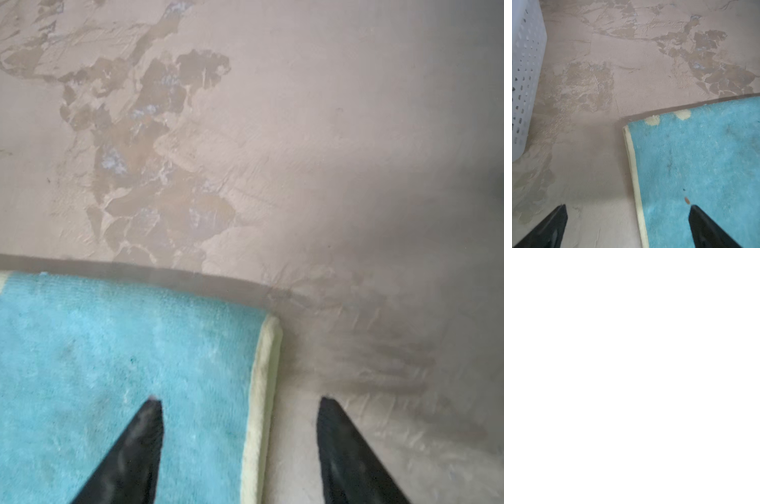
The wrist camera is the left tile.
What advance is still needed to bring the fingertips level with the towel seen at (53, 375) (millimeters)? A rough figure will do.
73
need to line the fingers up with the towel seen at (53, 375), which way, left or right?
left
